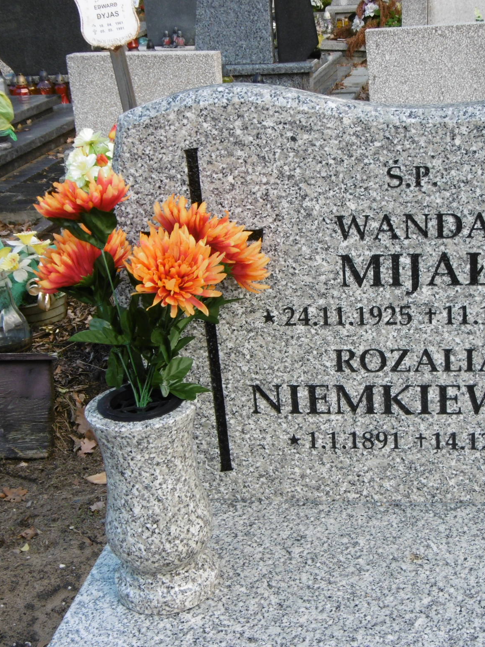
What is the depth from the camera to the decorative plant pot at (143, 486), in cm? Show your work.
Edges: (121, 387), (156, 614)
True size across the view ≈ 31.9 cm
Size in the image = √((156 - 121)² + (614 - 387)²) = 230 px
Focal length ≈ 1070 px
Depth = focal length · true size / size in the image = 1070 · 31.9 / 230 = 148.4 cm
